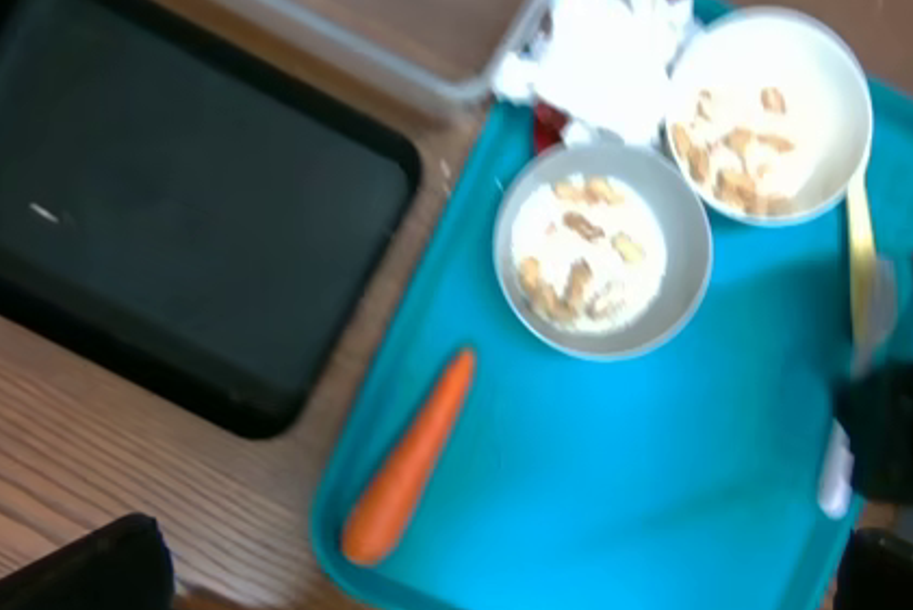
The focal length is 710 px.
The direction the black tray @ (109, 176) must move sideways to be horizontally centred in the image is right.
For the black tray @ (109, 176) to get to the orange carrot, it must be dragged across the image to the right.
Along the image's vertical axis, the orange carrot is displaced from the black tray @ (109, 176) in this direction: down.
